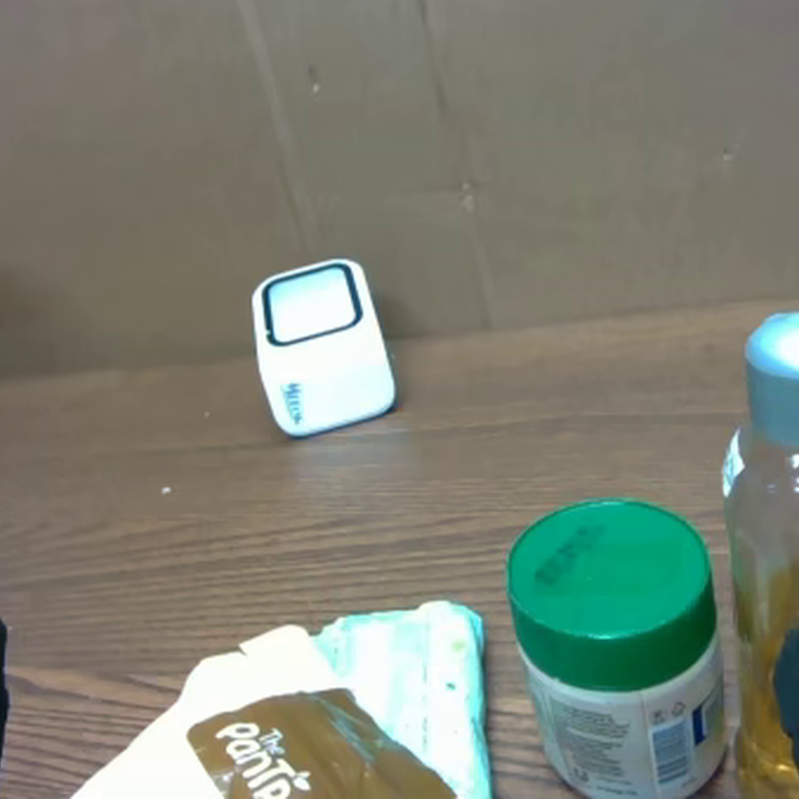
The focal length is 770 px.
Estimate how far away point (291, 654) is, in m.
0.306
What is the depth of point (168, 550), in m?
0.464
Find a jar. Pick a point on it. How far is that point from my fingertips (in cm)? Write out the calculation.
Where the fingertips would meet: at (413, 651), depth ~ 9.5 cm
Jar: at (606, 566), depth ~ 24.5 cm
Forward = object depth - fingertip depth = 24.5 - 9.5 = 15.0 cm
Right of the fingertips ~ 6.2 cm
Down from the fingertips ~ 2.8 cm
Total distance = sqrt(forward**2 + right**2 + down**2) = sqrt(15.0**2 + 6.2**2 + 2.8**2) = 16.5 cm
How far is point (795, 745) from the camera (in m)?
0.092
